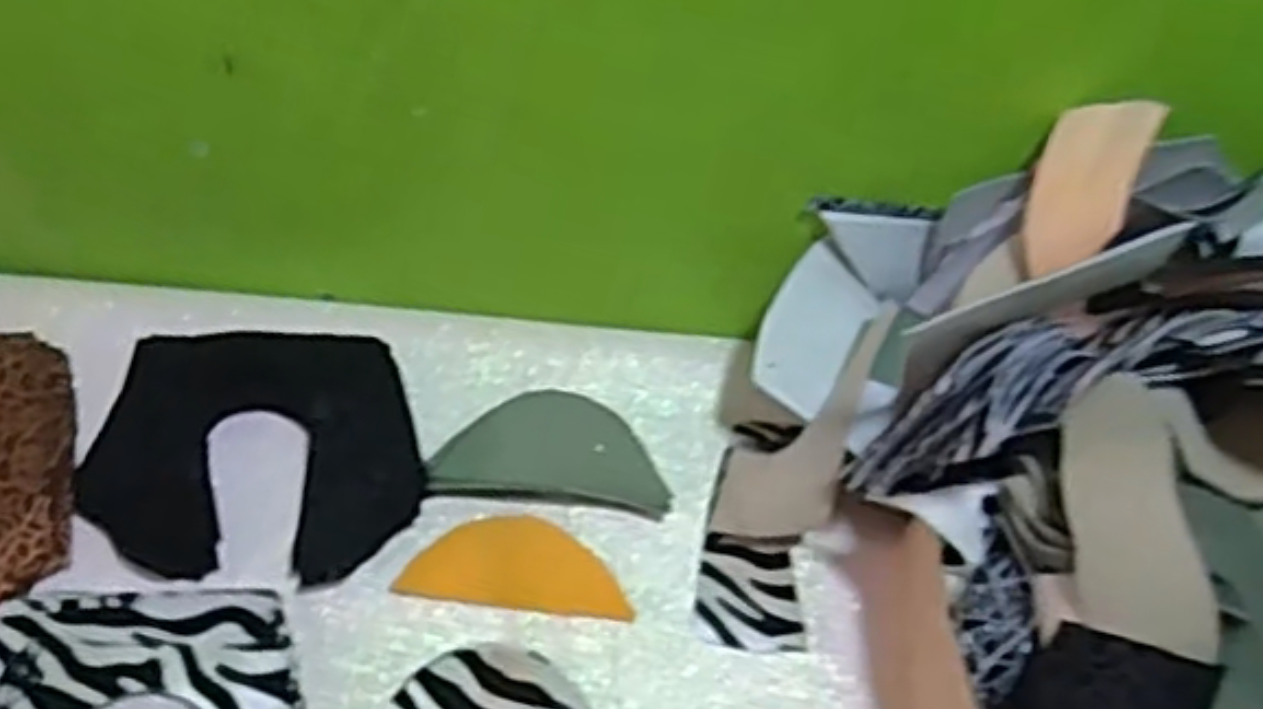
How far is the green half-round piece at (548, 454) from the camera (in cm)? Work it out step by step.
Edges: (424, 467), (670, 493)
Physical size: about 12.6 cm
Size in pixels = sqrt((670 - 424)^2 + (493 - 467)^2) = 247 px
Focal length: about 1250 px
Depth = focal length * physical size / size in pixels = 1250 * 12.6 / 247 = 63.8 cm
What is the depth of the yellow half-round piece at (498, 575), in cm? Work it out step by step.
Edges: (390, 585), (634, 617)
Physical size: about 12.0 cm
Size in pixels = sqrt((634 - 390)^2 + (617 - 585)^2) = 246 px
Depth = focal length * physical size / size in pixels = 1250 * 12.0 / 246 = 61.0 cm
